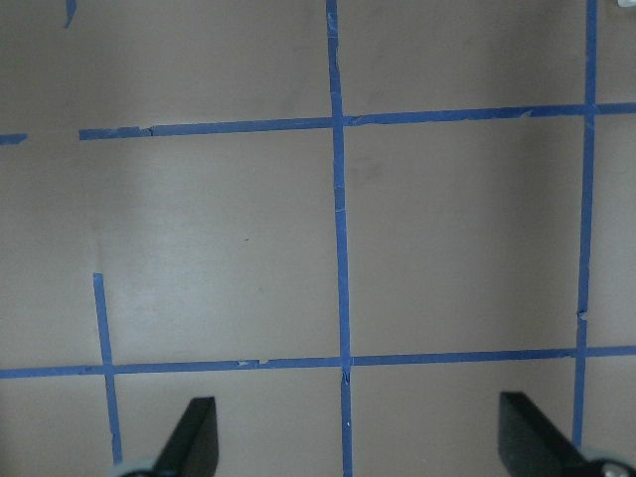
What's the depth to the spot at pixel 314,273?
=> 46.1 cm
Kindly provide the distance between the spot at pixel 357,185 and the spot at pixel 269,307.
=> 15.0 cm
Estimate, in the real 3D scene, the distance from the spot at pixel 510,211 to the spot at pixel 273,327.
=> 26.0 cm
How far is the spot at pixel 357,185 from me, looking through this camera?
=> 44.8 cm
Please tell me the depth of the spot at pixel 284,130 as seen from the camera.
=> 44.2 cm
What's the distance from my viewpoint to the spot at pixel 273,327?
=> 47.0 cm
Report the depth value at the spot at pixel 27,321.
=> 47.4 cm
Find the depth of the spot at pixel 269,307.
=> 46.7 cm
